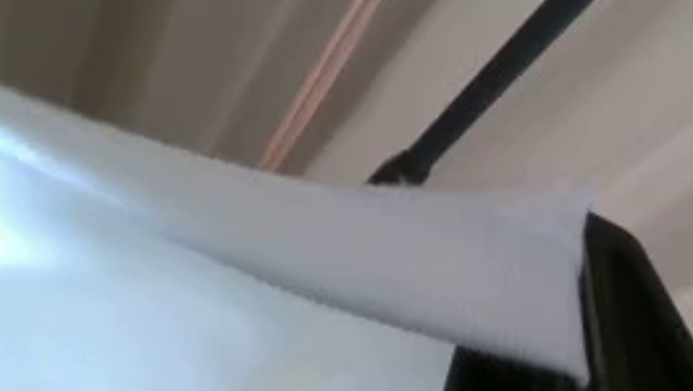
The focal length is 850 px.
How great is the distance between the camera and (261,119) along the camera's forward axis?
0.97 meters

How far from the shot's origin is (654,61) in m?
0.71

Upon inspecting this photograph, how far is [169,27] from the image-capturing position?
843 millimetres

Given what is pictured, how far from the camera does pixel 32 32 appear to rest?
37.30 inches

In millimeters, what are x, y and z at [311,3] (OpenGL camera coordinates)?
(-27, 178, -841)

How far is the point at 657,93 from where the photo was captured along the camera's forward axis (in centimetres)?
72.4

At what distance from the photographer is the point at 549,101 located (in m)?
0.80

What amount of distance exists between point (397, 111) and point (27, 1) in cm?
37.3

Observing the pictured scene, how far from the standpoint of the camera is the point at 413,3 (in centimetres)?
74.4

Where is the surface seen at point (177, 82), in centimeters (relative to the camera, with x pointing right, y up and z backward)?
(-16.4, 11.2, -92.4)

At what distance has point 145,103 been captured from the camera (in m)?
0.94

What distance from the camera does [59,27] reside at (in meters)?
0.95

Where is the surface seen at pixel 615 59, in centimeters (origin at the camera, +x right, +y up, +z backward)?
(23.6, 12.0, -73.3)
